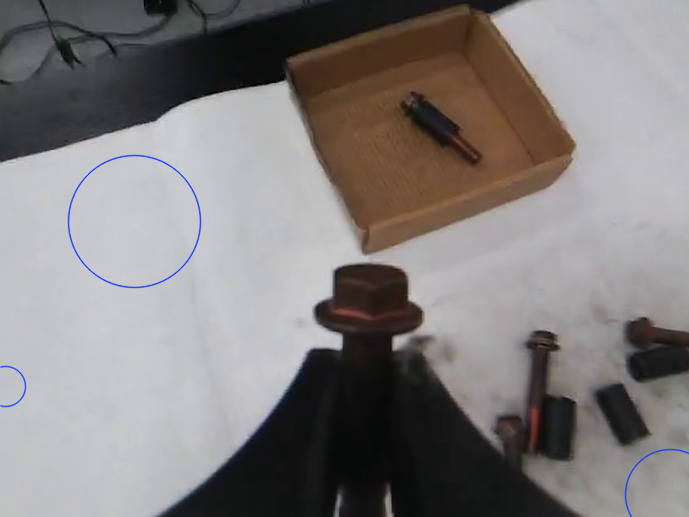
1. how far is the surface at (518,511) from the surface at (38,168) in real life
about 432mm
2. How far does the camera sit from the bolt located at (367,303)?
about 101mm
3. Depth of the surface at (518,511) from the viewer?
about 67mm
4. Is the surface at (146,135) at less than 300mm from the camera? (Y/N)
N
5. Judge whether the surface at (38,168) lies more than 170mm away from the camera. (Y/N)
Y
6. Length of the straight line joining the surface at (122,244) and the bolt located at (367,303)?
about 335mm
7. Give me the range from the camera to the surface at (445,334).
about 379mm
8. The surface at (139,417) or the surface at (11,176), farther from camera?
the surface at (11,176)
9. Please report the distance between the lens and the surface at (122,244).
about 401mm
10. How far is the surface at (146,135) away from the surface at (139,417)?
about 195mm
